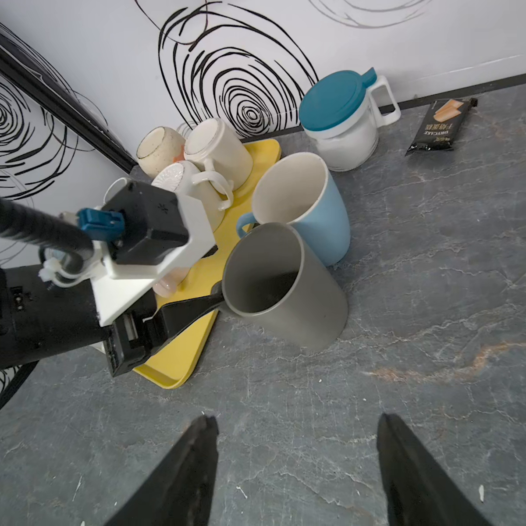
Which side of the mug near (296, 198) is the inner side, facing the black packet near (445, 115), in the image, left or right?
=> right
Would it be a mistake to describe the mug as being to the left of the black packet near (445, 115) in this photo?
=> no
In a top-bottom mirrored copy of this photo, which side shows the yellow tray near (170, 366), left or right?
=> left
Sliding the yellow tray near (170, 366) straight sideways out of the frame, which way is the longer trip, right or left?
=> right
